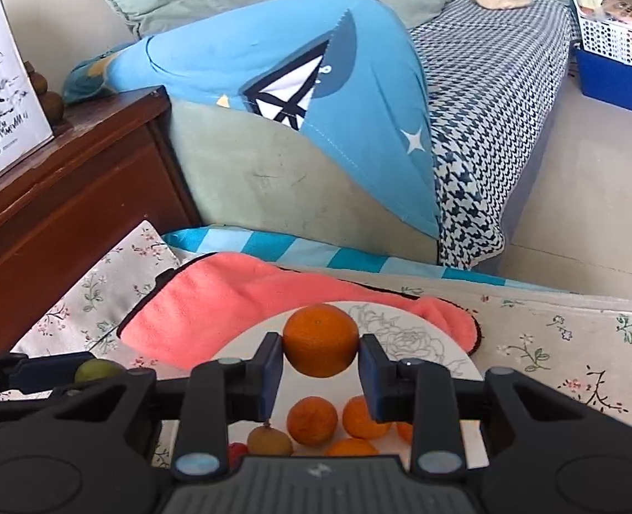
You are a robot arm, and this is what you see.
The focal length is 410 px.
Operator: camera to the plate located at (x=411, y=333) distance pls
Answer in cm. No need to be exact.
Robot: 28 cm
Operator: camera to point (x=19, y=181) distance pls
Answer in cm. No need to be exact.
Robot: 32 cm
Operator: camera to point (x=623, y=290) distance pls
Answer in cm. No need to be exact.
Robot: 63 cm
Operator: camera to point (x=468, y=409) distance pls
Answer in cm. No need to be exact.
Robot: 9 cm
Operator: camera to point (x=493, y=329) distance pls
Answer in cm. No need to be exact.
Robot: 29 cm
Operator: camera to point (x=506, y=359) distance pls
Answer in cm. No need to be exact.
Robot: 26 cm
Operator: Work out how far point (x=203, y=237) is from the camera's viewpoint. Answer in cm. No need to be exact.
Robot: 48 cm
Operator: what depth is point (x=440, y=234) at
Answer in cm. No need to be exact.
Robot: 40 cm
